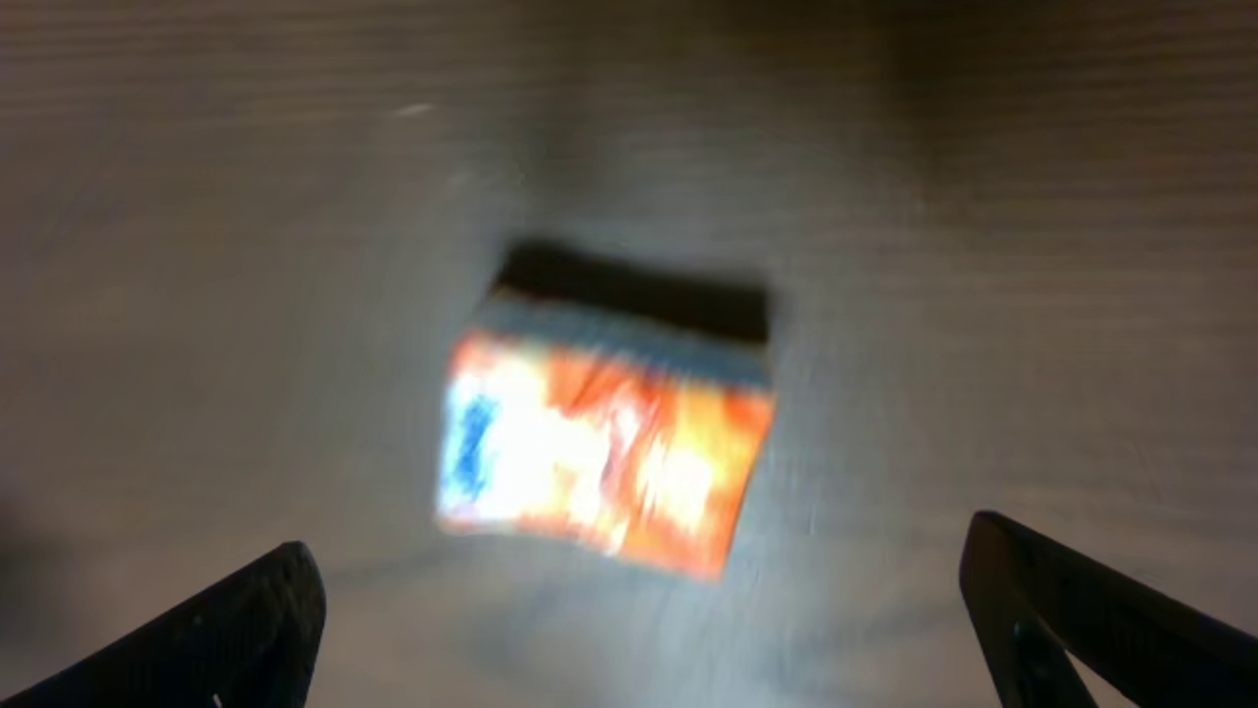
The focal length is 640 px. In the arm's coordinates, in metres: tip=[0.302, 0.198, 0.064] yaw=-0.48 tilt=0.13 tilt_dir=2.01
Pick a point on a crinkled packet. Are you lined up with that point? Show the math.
Crinkled packet: pixel (610, 404)
Going straight down, the gripper lands at: (643, 456)
Gap right in the picture ≈ -0.006 m
Gap up in the picture ≈ 0.010 m
Picture right, in the arm's axes = (cos(yaw), sin(yaw)) = (cos(-0.48), sin(-0.48)) = (0.887, -0.462)
Picture up, in the arm's axes = (-sin(yaw), cos(yaw)) = (0.462, 0.887)
Move = gap right * picture right + gap up * picture up = -0.006 * (0.887, -0.462) + 0.010 * (0.462, 0.887) = (-0.001, 0.012) m
Target = tip + move = (0.302, 0.198) + (-0.001, 0.012) = (0.301, 0.210) m
Length of the move = sqrt((-0.001)^2 + 0.012^2) = 0.012 m
Lined up (within 0.02 m)? 0.012 < 0.02, so yes
